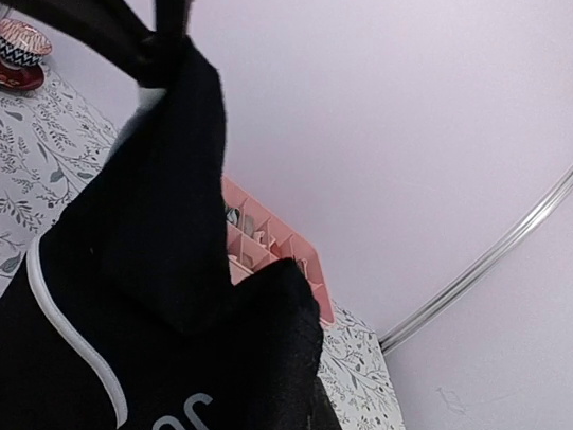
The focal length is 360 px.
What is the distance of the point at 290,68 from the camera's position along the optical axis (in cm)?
60.6

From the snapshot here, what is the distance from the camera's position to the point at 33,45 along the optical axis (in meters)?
0.48

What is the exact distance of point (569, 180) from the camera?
70.7 centimetres

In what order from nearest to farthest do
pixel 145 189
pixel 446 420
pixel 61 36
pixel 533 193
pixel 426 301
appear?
pixel 145 189 < pixel 61 36 < pixel 446 420 < pixel 533 193 < pixel 426 301

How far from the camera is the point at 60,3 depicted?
0.08 meters

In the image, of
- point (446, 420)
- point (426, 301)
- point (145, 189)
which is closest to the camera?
point (145, 189)

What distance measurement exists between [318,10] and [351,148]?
0.27 meters

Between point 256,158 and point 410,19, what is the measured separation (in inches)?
15.50

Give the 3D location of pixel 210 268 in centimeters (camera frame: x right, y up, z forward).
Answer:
(-2.6, -1.8, 11.9)

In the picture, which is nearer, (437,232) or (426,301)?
(437,232)

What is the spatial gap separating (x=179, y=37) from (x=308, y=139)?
57.8 centimetres

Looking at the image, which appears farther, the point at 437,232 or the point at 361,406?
the point at 437,232

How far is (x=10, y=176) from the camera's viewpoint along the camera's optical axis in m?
0.35

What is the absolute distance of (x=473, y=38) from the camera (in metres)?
0.58

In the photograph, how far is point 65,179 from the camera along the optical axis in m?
0.43

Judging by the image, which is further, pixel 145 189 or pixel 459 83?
pixel 459 83

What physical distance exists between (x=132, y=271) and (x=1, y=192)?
1.150 ft

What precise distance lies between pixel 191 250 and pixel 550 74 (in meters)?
0.85

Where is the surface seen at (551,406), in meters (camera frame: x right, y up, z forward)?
(0.476, -0.350, 0.467)

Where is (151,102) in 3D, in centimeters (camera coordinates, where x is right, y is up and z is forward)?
(-4.9, 4.0, 12.0)

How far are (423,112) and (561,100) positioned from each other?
0.38 meters

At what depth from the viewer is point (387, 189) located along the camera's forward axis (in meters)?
0.72

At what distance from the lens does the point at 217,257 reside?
0.12 metres
